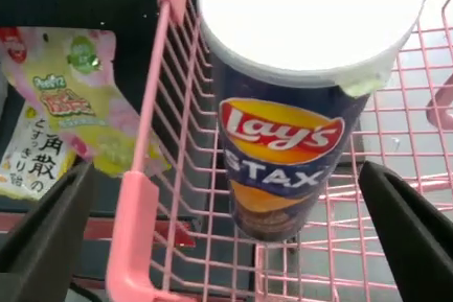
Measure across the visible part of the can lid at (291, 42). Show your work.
True size ≈ 5.8 cm
Edges: (207, 42), (404, 42)
Apparent size = 404 − 207 = 197 px
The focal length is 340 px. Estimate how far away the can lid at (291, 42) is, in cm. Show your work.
Distance = focal length × true size / apparent size = 340 × 5.8 / 197 = 10.0 cm
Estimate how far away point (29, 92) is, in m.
0.39
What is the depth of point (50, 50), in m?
0.34
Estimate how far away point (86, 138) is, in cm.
41.2
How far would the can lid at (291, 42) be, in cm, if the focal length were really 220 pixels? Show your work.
Distance = focal length × true size / apparent size = 220 × 5.8 / 197 = 6.5 cm
